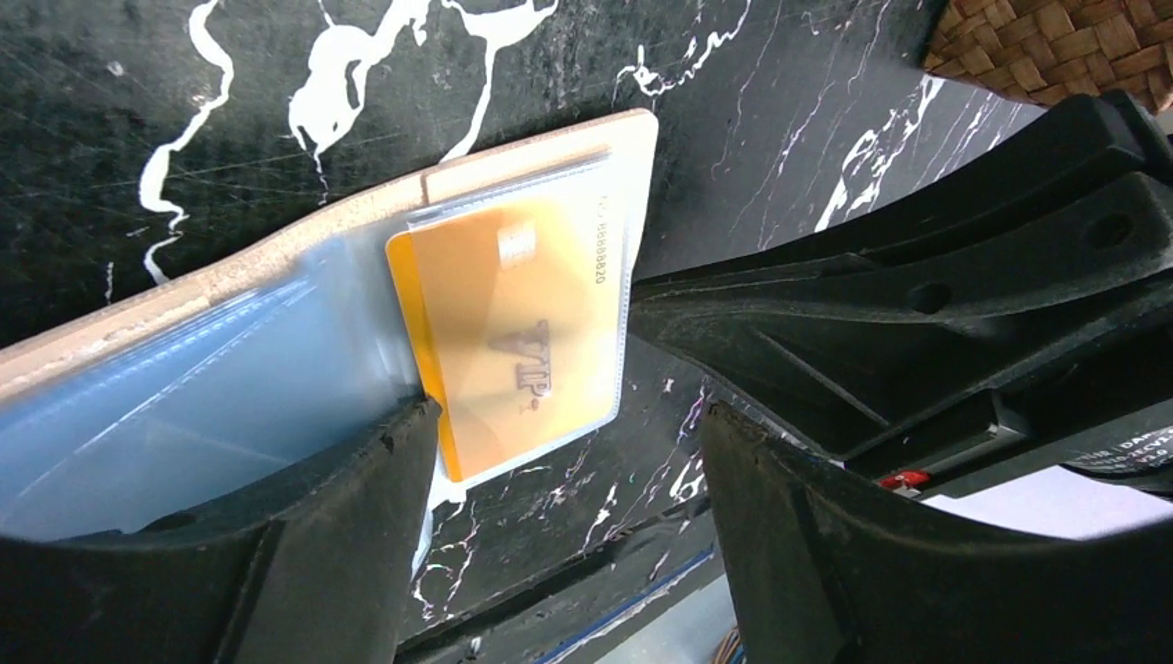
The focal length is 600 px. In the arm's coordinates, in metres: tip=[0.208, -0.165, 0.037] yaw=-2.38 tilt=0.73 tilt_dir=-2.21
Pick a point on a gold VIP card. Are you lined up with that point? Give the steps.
Gold VIP card: pixel (511, 282)
Going straight down, the gripper lands at: (528, 374)
Gap right in the image ≈ -0.001 m
Gap up in the image ≈ 0.030 m
Image right, in the arm's axes = (cos(yaw), sin(yaw)) = (cos(-2.38), sin(-2.38)) = (-0.724, -0.690)
Image up, in the arm's axes = (-sin(yaw), cos(yaw)) = (0.690, -0.724)
Move = gap right · image right + gap up · image up = -0.001 · (-0.724, -0.690) + 0.030 · (0.690, -0.724) = (0.021, -0.021) m
Target = tip + move = (0.208, -0.165) + (0.021, -0.021) = (0.229, -0.186) m
Length of the move = √(0.021² + (-0.021)²) = 0.030 m
Lined up (within 0.02 m)? 0.030 ≥ 0.02, so no
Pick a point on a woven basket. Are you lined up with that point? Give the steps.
Woven basket: pixel (1040, 49)
Going straight down, the gripper lands at: (528, 374)
Gap right in the image ≈ 0.201 m
Gap up in the image ≈ 0.047 m
Image right, in the arm's axes = (cos(yaw), sin(yaw)) = (cos(-2.38), sin(-2.38)) = (-0.724, -0.690)
Image up, in the arm's axes = (-sin(yaw), cos(yaw)) = (0.690, -0.724)
Move = gap right · image right + gap up · image up = 0.201 · (-0.724, -0.690) + 0.047 · (0.690, -0.724) = (-0.113, -0.173) m
Target = tip + move = (0.208, -0.165) + (-0.113, -0.173) = (0.095, -0.338) m
Length of the move = √((-0.113)² + (-0.173)²) = 0.207 m
Lined up (within 0.02 m)? 0.207 ≥ 0.02, so no
